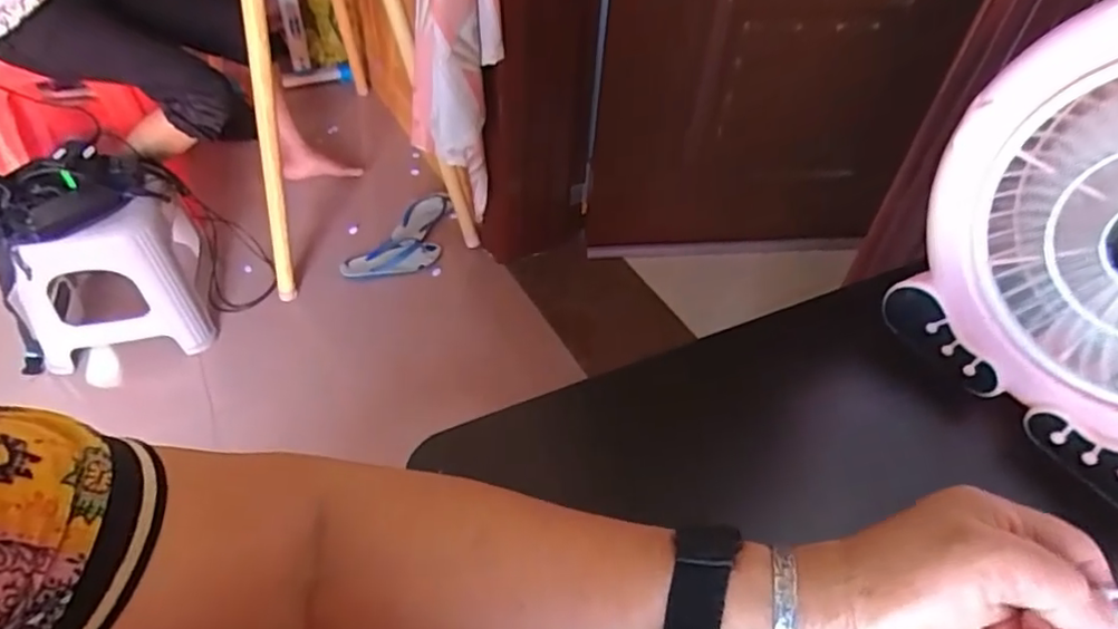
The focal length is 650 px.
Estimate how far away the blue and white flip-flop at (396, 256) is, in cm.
160.7
